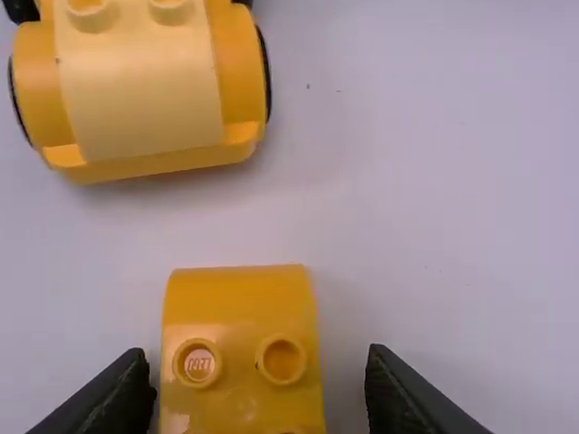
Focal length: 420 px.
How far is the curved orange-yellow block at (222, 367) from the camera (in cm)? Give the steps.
Actual span ≈ 3.0 cm
Edge pixels: (161, 367), (320, 367)
Span in pixels = 320 - 161 = 159 px
Depth = focal length * actual span / span in pixels = 420 * 3.0 / 159 = 7.9 cm
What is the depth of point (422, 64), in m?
0.134
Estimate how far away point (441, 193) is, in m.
0.118
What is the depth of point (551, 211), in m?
0.116
